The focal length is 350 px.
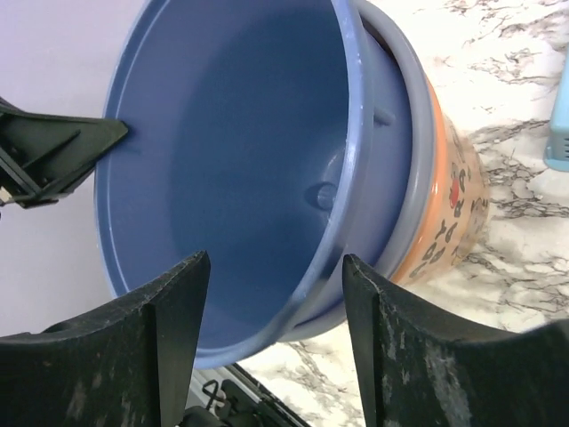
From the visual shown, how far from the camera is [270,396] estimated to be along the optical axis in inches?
22.43

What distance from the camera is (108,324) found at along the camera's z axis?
75 millimetres

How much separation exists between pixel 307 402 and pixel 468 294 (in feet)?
0.946

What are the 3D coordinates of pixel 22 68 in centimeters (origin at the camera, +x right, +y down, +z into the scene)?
(-36.5, -20.4, 47.5)

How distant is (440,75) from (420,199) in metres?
0.376

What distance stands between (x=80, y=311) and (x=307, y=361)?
15.99 inches

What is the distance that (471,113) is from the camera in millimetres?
426

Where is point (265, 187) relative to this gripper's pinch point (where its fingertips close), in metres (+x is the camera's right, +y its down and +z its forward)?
(-0.014, -0.045, 0.167)

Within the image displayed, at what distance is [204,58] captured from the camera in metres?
0.272

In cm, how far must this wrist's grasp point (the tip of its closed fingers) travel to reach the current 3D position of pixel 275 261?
14.5

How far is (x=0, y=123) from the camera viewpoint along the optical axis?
0.254 metres

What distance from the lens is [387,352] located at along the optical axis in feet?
0.271

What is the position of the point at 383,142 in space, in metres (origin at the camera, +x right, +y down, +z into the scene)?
(0.044, -0.033, 0.157)

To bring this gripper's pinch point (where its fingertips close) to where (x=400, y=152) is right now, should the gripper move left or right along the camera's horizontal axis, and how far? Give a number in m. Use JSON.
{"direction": "right", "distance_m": 0.060}

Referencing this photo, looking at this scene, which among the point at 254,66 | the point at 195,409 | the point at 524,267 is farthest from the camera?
the point at 195,409

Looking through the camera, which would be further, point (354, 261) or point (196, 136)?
point (196, 136)

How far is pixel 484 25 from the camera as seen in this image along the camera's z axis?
0.432 m

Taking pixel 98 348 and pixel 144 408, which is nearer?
pixel 98 348

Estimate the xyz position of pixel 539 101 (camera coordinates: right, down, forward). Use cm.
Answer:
(27.9, -12.6, 38.1)

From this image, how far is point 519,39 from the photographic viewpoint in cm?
40.3

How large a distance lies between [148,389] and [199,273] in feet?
0.178

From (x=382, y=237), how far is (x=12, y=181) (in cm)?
26.7

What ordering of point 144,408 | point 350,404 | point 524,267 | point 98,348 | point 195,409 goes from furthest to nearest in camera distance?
point 195,409 > point 350,404 > point 524,267 > point 144,408 > point 98,348

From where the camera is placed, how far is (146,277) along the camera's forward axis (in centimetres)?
27.3

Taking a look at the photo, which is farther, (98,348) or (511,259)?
(511,259)

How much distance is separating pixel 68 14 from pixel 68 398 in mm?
610

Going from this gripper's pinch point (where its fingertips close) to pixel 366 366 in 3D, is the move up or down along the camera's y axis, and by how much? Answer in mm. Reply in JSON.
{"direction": "down", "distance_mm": 26}
